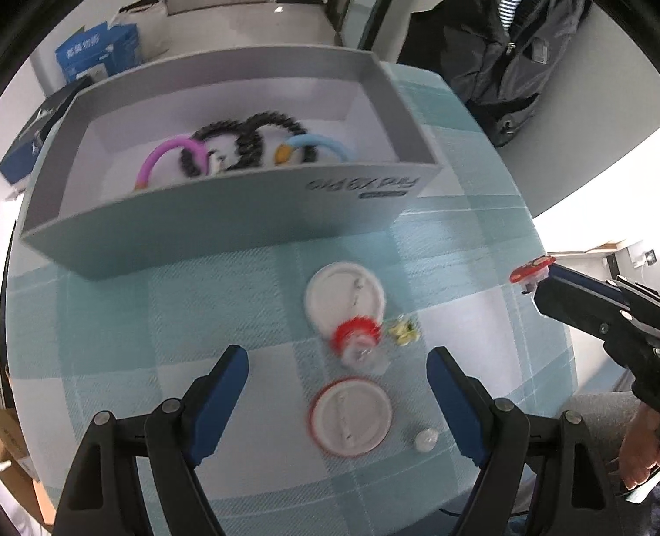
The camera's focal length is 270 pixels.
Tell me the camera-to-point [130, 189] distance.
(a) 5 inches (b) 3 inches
(a)
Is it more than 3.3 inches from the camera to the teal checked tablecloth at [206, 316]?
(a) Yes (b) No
(a)
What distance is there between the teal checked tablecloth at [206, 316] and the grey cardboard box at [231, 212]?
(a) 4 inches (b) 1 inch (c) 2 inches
(c)
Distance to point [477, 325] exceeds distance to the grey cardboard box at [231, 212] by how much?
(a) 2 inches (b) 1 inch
(a)
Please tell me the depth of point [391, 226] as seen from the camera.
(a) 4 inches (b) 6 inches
(b)
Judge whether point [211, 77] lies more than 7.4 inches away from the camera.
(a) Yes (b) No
(b)
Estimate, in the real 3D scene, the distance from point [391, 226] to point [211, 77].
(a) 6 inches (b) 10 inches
(a)
